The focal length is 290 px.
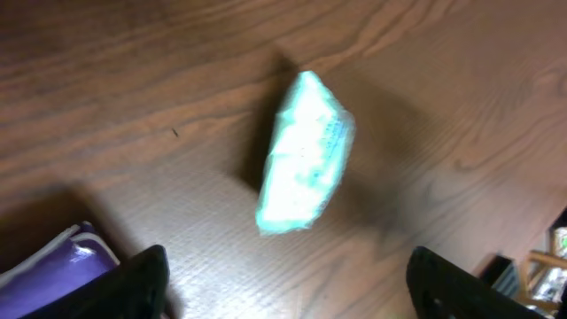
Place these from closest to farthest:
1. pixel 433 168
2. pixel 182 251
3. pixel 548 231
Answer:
pixel 182 251, pixel 433 168, pixel 548 231

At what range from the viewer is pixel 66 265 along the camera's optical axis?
0.496 ft

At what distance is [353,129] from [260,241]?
14.6 centimetres

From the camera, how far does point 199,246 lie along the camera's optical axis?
236 millimetres

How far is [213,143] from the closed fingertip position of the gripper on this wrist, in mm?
157

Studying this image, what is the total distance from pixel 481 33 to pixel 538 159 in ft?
0.914

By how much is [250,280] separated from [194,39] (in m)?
0.209

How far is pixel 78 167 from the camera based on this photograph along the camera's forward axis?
0.192 metres

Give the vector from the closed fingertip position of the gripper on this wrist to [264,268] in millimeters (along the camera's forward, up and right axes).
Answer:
(172, -67, -19)

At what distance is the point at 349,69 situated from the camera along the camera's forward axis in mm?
292

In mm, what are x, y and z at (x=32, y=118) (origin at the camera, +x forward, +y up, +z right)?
(179, 26, -159)

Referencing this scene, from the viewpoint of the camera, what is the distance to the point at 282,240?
273 mm

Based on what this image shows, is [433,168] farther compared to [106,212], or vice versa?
[433,168]

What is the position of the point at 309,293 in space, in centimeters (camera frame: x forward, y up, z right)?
(29.5, -13.7, 2.5)

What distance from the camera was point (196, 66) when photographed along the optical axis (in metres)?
0.222

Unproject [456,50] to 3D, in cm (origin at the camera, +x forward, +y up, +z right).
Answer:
(37.3, 14.4, 22.4)

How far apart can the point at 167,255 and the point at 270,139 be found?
12.7 centimetres

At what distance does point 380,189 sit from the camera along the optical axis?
1.081 ft

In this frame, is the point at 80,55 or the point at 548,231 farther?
the point at 548,231

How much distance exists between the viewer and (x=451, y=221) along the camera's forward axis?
40.3 centimetres

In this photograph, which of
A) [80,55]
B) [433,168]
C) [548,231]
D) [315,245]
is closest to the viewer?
[80,55]

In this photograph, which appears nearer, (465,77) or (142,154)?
(142,154)

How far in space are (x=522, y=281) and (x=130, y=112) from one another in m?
0.629

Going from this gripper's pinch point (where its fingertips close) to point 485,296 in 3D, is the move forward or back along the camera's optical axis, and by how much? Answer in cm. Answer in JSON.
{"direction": "back", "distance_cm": 3.2}

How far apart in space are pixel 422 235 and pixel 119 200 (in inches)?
13.75

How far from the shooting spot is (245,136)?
0.808 feet

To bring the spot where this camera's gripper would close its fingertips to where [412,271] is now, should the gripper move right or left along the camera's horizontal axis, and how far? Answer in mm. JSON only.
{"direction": "right", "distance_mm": 43}
